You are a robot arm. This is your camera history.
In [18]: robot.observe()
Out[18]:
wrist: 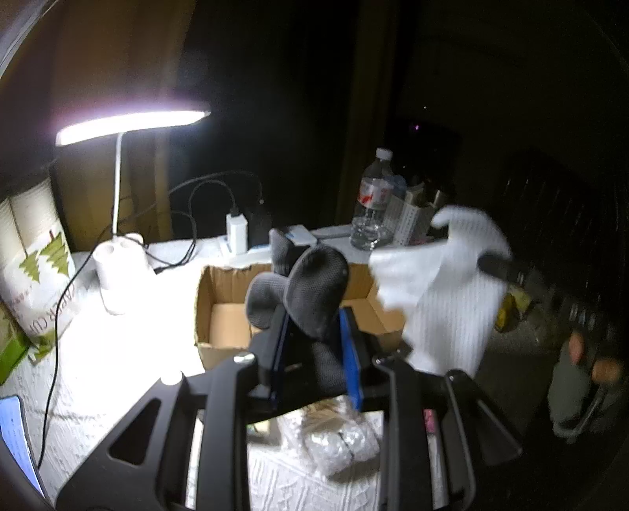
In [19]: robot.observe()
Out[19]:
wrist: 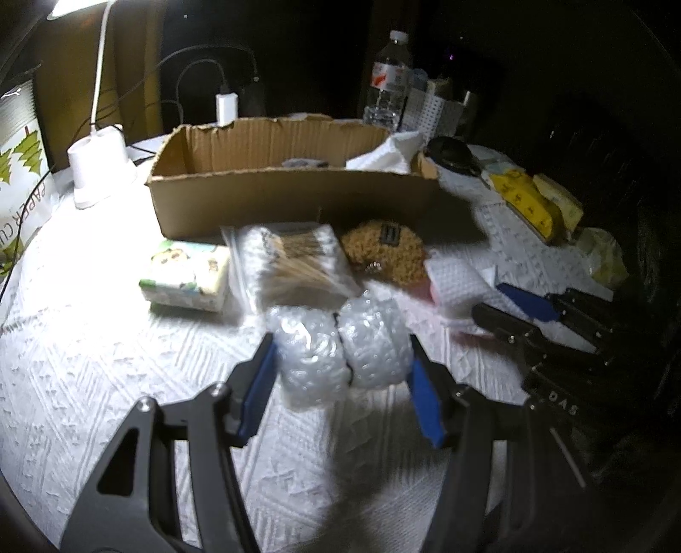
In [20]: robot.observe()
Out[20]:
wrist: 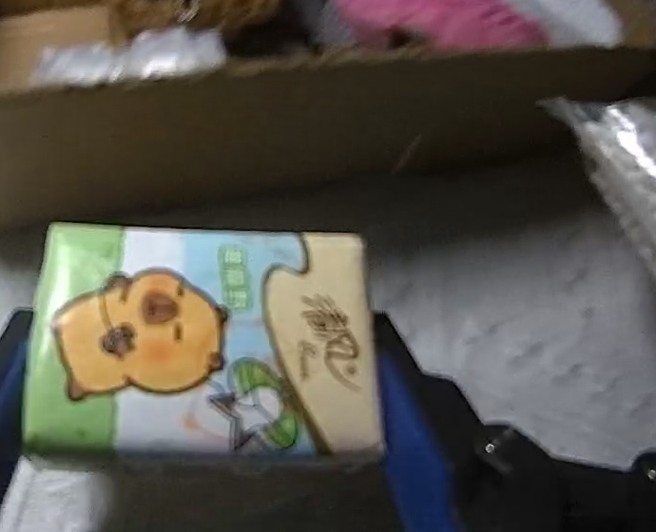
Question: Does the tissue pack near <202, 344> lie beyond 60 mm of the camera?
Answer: Yes.

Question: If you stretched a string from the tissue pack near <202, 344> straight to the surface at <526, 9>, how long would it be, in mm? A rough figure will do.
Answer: Looks like 170 mm.

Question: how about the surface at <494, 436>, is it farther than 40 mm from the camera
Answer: Yes.

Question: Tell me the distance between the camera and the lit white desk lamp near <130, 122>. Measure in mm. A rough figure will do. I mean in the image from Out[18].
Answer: Roughly 140 mm from the viewpoint.

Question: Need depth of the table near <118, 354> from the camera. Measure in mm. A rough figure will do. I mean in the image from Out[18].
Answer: It's roughly 212 mm from the lens.

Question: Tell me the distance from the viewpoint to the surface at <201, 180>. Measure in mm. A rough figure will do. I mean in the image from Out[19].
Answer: Around 161 mm.

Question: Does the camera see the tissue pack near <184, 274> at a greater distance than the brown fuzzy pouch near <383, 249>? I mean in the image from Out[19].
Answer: No.

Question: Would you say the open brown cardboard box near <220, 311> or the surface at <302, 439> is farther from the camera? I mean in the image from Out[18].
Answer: The open brown cardboard box near <220, 311> is the farther one.

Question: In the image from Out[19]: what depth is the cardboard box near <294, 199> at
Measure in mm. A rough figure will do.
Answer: It's roughly 203 mm from the lens.

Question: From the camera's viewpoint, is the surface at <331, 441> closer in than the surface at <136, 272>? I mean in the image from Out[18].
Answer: Yes.

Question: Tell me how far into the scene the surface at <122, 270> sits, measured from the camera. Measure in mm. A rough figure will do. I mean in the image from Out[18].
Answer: It's roughly 281 mm from the lens.

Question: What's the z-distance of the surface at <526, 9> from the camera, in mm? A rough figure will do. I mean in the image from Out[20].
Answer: I'd say 192 mm.

